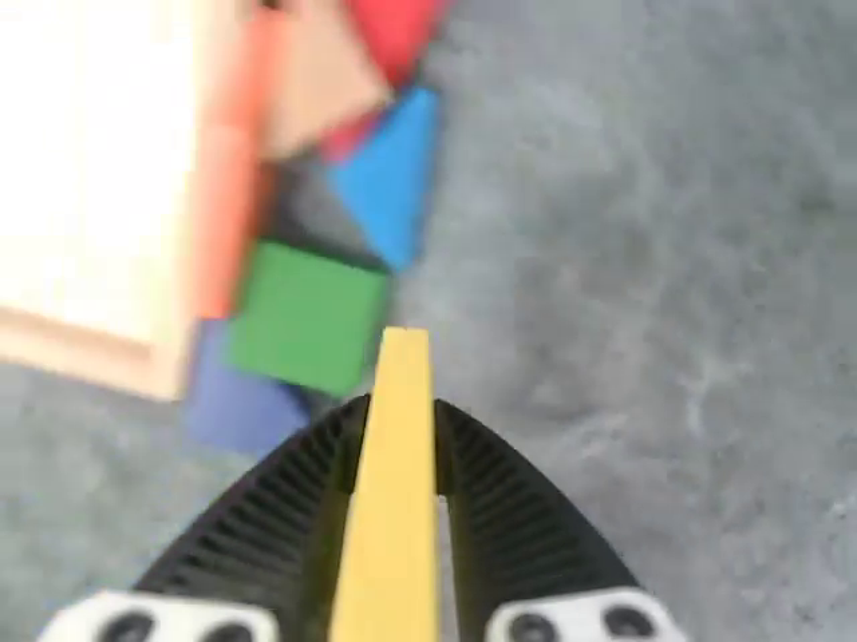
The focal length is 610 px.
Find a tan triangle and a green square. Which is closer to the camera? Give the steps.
Tan triangle: at (328, 83), depth ≈ 14.7 cm
Green square: at (304, 324), depth ≈ 16.9 cm
Depths: 14.7 < 16.9
Closer: tan triangle
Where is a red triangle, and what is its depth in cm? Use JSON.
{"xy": [397, 27], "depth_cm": 14.7}
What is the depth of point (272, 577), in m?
0.079
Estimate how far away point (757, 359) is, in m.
0.185
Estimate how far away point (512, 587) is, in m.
0.081
